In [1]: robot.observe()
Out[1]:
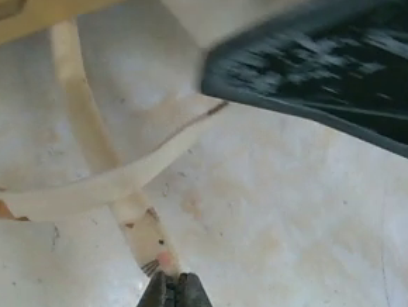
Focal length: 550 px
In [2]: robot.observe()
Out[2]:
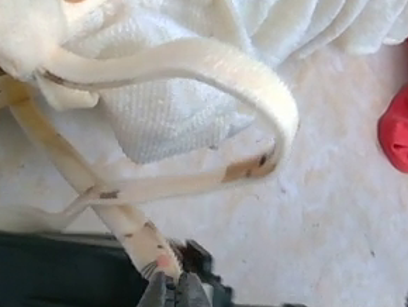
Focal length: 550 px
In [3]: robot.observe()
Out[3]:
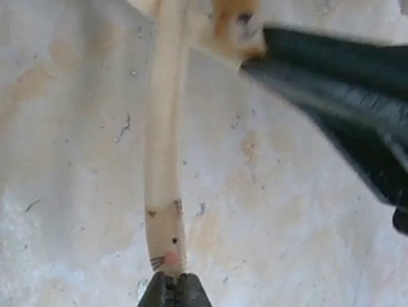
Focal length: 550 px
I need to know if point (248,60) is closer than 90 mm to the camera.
No
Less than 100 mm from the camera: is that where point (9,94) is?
No
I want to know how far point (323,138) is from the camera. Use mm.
Around 300 mm
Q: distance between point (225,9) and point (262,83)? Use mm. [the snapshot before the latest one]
Around 100 mm
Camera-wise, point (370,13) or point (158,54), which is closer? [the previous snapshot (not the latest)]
Point (158,54)
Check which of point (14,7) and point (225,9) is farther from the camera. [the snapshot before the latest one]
Point (225,9)
